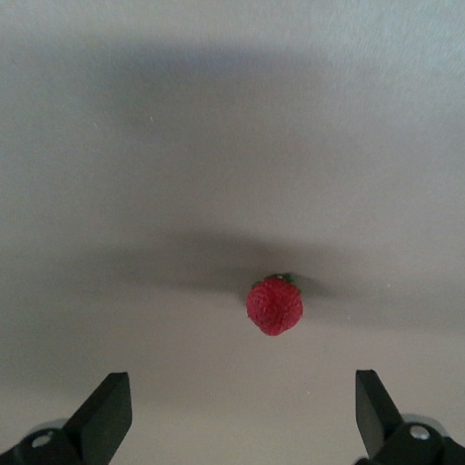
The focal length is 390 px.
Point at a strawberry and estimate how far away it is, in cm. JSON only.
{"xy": [274, 299], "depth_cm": 20.7}
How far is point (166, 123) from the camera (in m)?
0.190
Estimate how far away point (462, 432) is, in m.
0.265
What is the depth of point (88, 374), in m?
0.272
